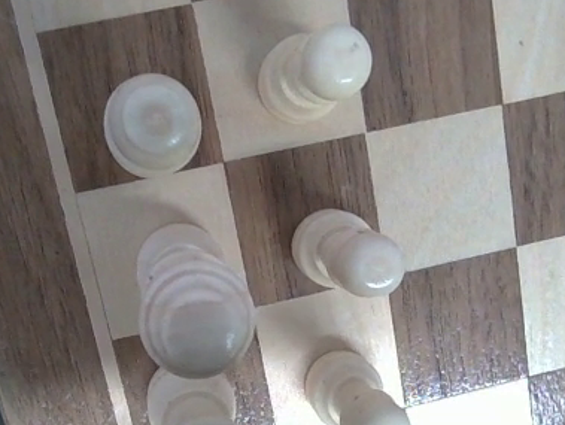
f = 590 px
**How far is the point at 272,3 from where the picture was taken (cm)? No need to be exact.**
12 cm

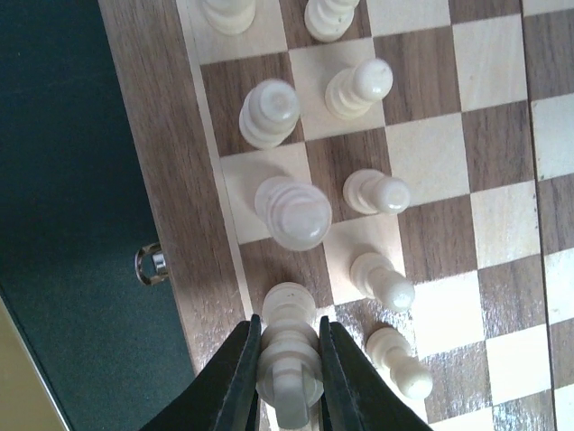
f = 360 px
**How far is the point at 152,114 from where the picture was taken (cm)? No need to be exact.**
12 cm

